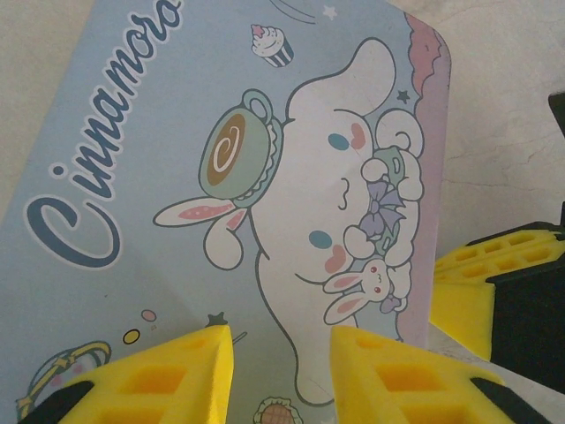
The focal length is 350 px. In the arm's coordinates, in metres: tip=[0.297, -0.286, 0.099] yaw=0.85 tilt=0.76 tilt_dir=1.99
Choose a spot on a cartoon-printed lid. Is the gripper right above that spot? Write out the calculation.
Cartoon-printed lid: at (242, 150)
Spot straight below the gripper: (273, 341)
Error right in the image ≈ -0.011 m
Error up in the image ≈ 0.055 m
Image right, in the arm's axes = (cos(yaw), sin(yaw)) = (cos(0.85), sin(0.85)) = (0.660, 0.751)
Image up, in the arm's axes = (-sin(yaw), cos(yaw)) = (-0.751, 0.660)
Move = error right · image right + error up · image up = -0.011 · (0.660, 0.751) + 0.055 · (-0.751, 0.660) = (-0.049, 0.028) m
Target = tip + move = (0.297, -0.286) + (-0.049, 0.028) = (0.248, -0.258) m
Distance to move = √((-0.049)² + 0.028²) = 0.056 m
Lined up (within 0.02 m)? 0.056 ≥ 0.02, so no
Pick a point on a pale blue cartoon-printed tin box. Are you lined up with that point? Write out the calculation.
Pale blue cartoon-printed tin box: at (234, 168)
Spot straight below the gripper: (273, 341)
Error right in the image ≈ -0.013 m
Error up in the image ≈ 0.050 m
Image right, in the arm's axes = (cos(yaw), sin(yaw)) = (cos(0.85), sin(0.85)) = (0.660, 0.751)
Image up, in the arm's axes = (-sin(yaw), cos(yaw)) = (-0.751, 0.660)
Move = error right · image right + error up · image up = -0.013 · (0.660, 0.751) + 0.050 · (-0.751, 0.660) = (-0.046, 0.023) m
Target = tip + move = (0.297, -0.286) + (-0.046, 0.023) = (0.251, -0.263) m
Distance to move = √((-0.046)² + 0.023²) = 0.051 m
Lined up (within 0.02 m)? 0.051 ≥ 0.02, so no
